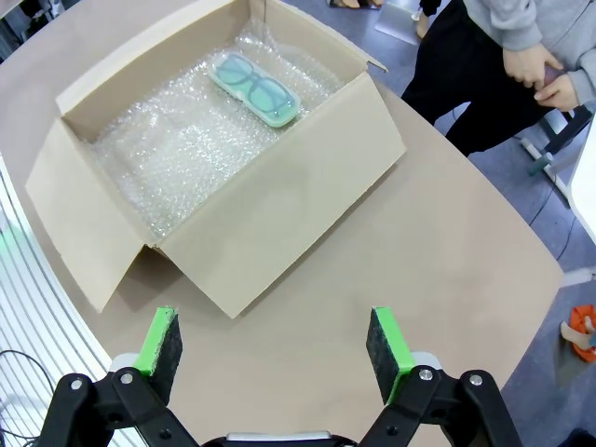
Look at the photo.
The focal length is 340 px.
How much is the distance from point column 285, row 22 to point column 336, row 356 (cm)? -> approx. 49.2 cm
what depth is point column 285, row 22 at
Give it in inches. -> approx. 18.0 in
